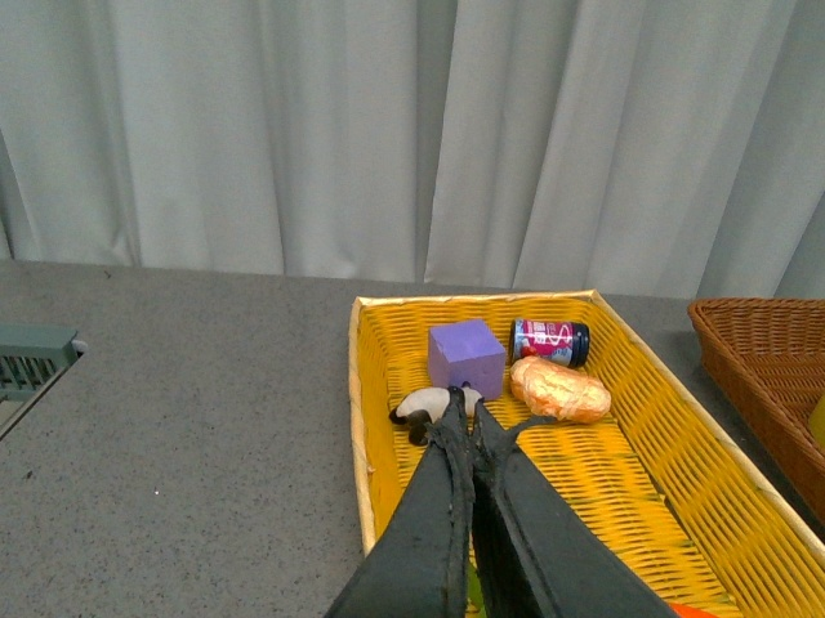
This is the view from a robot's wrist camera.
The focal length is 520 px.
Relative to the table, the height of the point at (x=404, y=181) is 6 in.
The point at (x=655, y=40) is 13 in above the table.
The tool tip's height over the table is 11 in.
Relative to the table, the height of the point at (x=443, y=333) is 3 in.
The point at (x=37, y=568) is 0 in above the table.
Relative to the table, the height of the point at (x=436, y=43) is 12 in.
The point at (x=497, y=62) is 11 in above the table.
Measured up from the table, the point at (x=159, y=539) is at 0 in.
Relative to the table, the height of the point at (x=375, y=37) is 12 in.
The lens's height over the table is 14 in.
